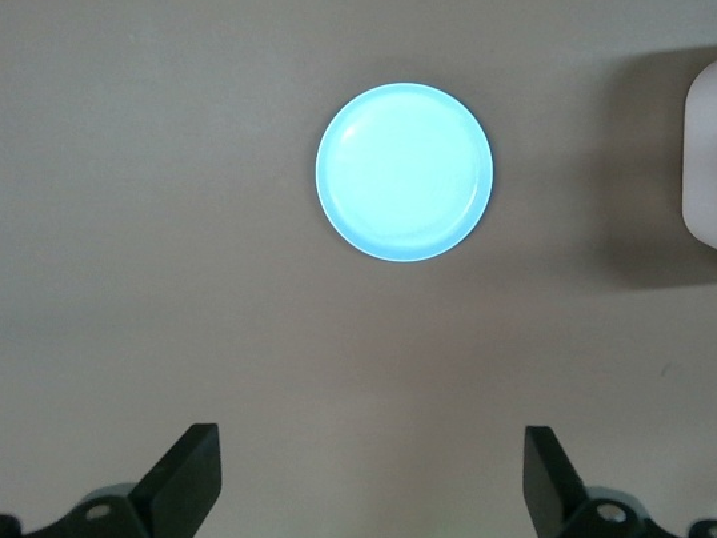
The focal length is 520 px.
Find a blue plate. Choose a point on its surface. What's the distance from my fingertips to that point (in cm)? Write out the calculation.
Where the fingertips would meet: pixel (371, 455), depth ≈ 16.4 cm
Blue plate: pixel (404, 155), depth ≈ 54.9 cm
Forward = object depth - fingertip depth = 54.9 - 16.4 = 38.5 cm
Right of the fingertips ≈ 1.1 cm
Down from the fingertips ≈ -17.4 cm
Distance = sqrt(forward^2 + right^2 + down^2) = sqrt(38.5^2 + 1.1^2 + (-17.4)^2) = 42.3 cm
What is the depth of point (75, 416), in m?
0.63
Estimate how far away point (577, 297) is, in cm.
59.5
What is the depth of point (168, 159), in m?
0.55
